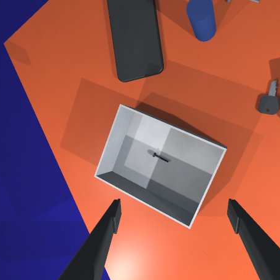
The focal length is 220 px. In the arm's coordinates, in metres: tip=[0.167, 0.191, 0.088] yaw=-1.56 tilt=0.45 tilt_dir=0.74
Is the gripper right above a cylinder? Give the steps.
Cylinder: at (202, 19)
Where the gripper would land: (202, 171)
Offset right in the picture ≈ 0.006 m
Offset up in the picture ≈ 0.187 m
Picture right, in the arm's axes = (cos(yaw), sin(yaw)) = (cos(-1.56), sin(-1.56)) = (0.011, -1.000)
Picture up, in the arm's axes = (-sin(yaw), cos(yaw)) = (1.000, 0.011)
Move = offset right × picture right + offset up × picture up = 0.006 × (0.011, -1.000) + 0.187 × (1.000, 0.011) = (0.187, -0.004) m
Target = tip + move = (0.167, 0.191) + (0.187, -0.004) = (0.354, 0.187) m
Length of the move = √(0.187² + (-0.004)²) = 0.187 m
Lined up (within 0.02 m)? 0.187 ≥ 0.02, so no
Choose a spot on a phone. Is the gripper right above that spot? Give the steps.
Phone: at (136, 38)
Where the gripper would land: (202, 171)
Offset right in the picture ≈ -0.101 m
Offset up in the picture ≈ 0.201 m
Picture right, in the arm's axes = (cos(yaw), sin(yaw)) = (cos(-1.56), sin(-1.56)) = (0.011, -1.000)
Picture up, in the arm's axes = (-sin(yaw), cos(yaw)) = (1.000, 0.011)
Move = offset right × picture right + offset up × picture up = -0.101 × (0.011, -1.000) + 0.201 × (1.000, 0.011) = (0.200, 0.103) m
Target = tip + move = (0.167, 0.191) + (0.200, 0.103) = (0.367, 0.294) m
Length of the move = √(0.200² + 0.103²) = 0.225 m
Lined up (within 0.02 m)? 0.225 ≥ 0.02, so no
